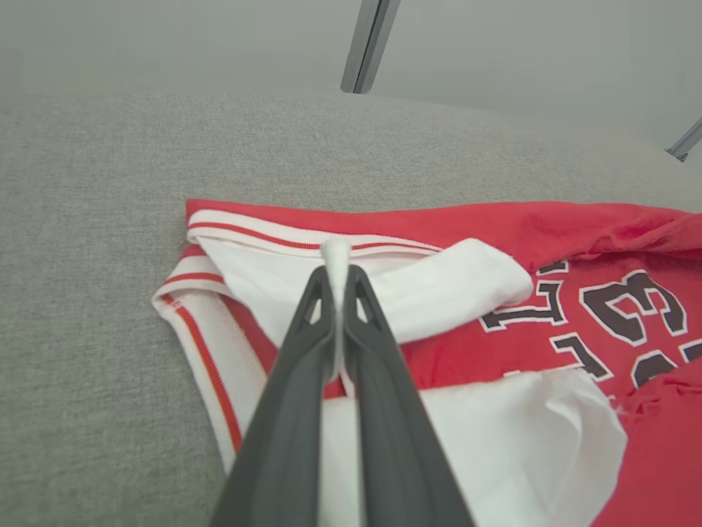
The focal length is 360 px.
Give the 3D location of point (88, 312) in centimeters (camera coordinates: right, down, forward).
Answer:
(-10.6, 2.0, 14.1)

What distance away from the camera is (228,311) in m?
0.149

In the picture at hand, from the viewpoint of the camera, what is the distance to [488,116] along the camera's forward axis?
382 millimetres

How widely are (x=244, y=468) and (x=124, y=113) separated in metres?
0.270

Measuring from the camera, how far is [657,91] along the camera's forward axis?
0.879 m

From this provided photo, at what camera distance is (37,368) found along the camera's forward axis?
4.91 inches

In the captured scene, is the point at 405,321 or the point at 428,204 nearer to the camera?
the point at 405,321

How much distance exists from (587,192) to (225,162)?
305mm

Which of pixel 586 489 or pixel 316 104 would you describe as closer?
pixel 586 489

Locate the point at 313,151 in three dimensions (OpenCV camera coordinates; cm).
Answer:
(-2.7, -8.0, 25.5)

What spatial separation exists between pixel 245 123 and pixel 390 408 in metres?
0.255

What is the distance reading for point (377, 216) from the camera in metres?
0.207

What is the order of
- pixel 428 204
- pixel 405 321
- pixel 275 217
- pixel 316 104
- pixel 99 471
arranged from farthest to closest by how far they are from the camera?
pixel 316 104 > pixel 428 204 > pixel 275 217 > pixel 405 321 > pixel 99 471

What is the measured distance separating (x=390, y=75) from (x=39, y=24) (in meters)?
0.545

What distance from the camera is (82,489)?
4.26 inches

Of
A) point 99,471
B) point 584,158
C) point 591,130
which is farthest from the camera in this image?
point 591,130

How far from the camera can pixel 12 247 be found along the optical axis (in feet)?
0.496

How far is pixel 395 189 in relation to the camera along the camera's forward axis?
244mm

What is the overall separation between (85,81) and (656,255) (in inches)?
17.46

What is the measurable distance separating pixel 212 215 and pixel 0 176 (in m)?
0.119

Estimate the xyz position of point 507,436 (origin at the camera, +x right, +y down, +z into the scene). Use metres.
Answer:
(0.055, 0.061, 0.127)

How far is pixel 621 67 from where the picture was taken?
2.583 ft

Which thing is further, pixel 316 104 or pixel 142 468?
pixel 316 104
